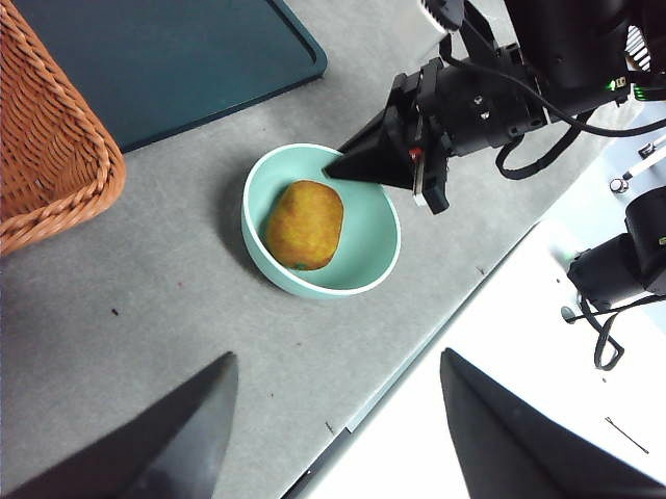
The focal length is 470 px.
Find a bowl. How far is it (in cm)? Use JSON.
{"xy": [375, 250], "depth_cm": 36.5}
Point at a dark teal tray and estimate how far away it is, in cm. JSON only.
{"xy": [167, 52], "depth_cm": 39.5}
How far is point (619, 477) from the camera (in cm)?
6.8
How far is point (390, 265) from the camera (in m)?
0.337
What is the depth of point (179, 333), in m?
0.306
